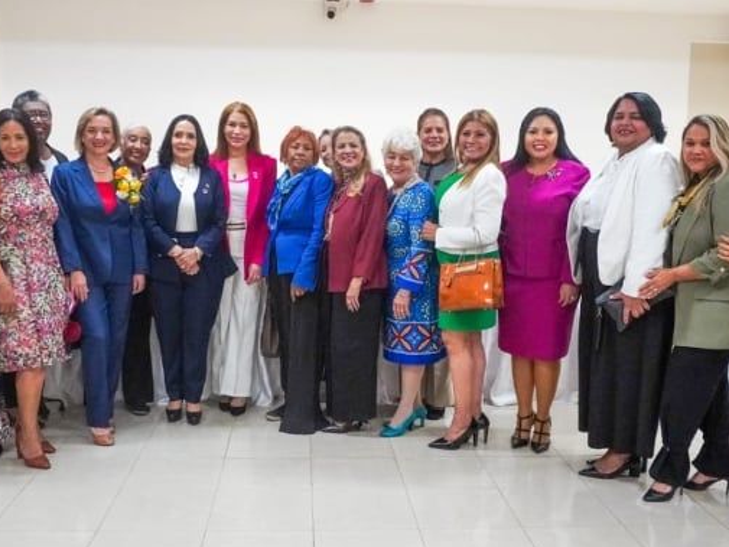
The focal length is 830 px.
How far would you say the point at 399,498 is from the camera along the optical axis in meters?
3.28

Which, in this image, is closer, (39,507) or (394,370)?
(39,507)

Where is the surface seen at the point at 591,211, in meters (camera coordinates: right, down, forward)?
(0.93, -0.26, 3.45)

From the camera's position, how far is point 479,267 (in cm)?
362

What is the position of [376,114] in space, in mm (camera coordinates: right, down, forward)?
(95, -1341, 7046)

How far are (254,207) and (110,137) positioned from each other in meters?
0.81

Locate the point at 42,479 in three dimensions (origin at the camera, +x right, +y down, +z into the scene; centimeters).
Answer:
(-133, 86, 340)

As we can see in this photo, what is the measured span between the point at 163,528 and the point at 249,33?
4.88 meters

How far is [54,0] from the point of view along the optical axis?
21.8ft

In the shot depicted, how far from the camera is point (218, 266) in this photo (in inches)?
163

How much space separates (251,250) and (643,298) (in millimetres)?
1962

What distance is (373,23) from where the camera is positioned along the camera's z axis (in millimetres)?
6957

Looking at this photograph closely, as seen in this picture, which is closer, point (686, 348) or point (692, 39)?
point (686, 348)

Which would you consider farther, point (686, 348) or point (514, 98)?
point (514, 98)

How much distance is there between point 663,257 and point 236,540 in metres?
1.88

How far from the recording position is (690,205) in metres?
3.09

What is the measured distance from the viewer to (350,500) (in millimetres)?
3264

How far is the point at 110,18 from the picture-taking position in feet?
22.1

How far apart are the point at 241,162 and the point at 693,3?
14.2 ft

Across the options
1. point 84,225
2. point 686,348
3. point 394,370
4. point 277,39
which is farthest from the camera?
point 277,39

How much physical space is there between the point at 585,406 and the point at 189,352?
193 cm

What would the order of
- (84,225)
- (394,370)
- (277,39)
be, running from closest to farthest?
1. (84,225)
2. (394,370)
3. (277,39)

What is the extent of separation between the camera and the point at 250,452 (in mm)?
3818
